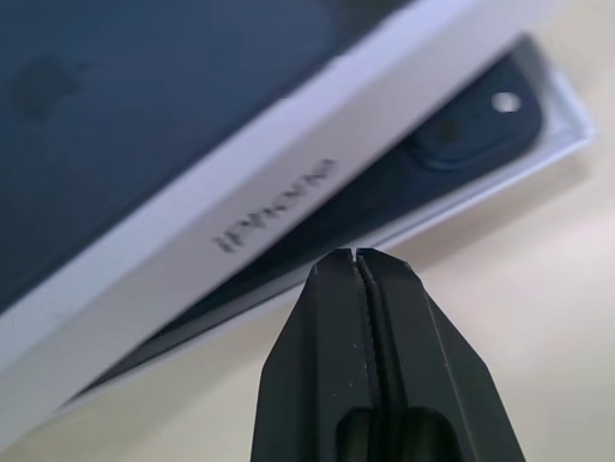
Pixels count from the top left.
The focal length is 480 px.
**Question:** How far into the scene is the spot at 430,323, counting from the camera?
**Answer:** 6.9 centimetres

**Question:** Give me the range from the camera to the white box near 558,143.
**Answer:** 13.1 centimetres

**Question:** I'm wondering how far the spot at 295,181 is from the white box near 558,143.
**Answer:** 8.1 centimetres

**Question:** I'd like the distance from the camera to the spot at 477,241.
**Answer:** 14.2 centimetres

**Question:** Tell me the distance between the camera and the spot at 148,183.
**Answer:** 9.4 centimetres

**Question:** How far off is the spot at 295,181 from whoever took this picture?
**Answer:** 9.9 centimetres

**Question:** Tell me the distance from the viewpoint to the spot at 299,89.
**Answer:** 9.4 centimetres

